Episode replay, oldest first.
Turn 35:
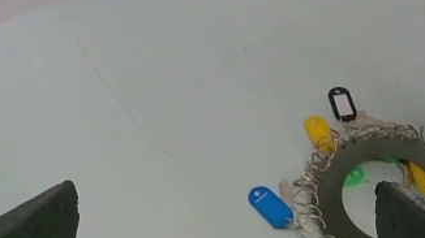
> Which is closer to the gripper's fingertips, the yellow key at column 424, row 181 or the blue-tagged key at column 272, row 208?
The blue-tagged key
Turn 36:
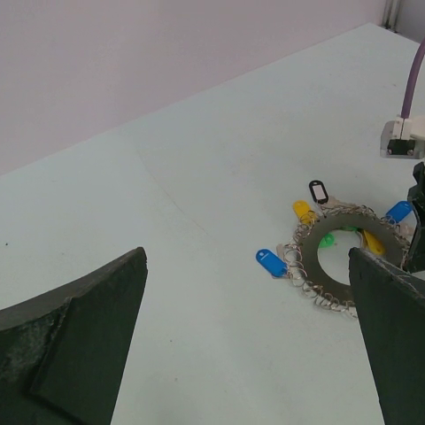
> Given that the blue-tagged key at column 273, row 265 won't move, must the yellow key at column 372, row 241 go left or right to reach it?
Left
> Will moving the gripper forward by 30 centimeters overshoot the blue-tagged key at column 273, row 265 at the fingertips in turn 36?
Yes
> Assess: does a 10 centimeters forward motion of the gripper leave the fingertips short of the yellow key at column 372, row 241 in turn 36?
Yes
